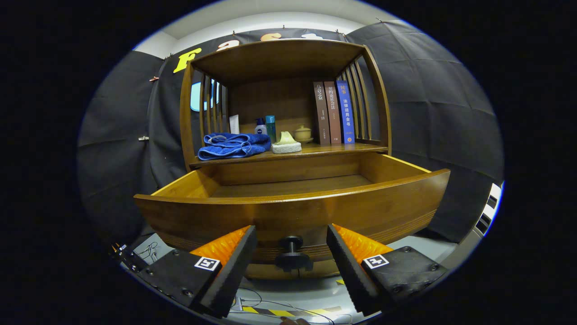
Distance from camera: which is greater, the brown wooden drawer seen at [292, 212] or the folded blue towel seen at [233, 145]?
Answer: the folded blue towel
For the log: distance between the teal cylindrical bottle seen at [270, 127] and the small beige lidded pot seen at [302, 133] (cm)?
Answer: about 13.2 cm
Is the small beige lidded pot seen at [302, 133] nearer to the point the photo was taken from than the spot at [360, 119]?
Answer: no
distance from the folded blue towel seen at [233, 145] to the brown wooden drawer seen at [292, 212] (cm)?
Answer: about 29.9 cm
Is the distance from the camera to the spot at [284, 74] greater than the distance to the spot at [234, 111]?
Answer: no
